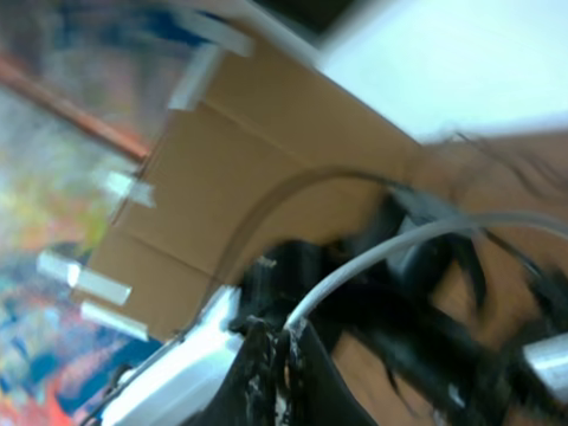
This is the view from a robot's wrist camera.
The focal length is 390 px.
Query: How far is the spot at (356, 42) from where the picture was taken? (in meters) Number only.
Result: 0.845
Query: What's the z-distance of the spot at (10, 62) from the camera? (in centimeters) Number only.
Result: 85.3
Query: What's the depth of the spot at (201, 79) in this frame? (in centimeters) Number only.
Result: 94.0
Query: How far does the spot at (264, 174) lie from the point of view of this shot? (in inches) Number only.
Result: 39.6
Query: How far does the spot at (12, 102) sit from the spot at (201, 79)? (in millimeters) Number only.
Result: 437
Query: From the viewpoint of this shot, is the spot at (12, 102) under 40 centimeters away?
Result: no
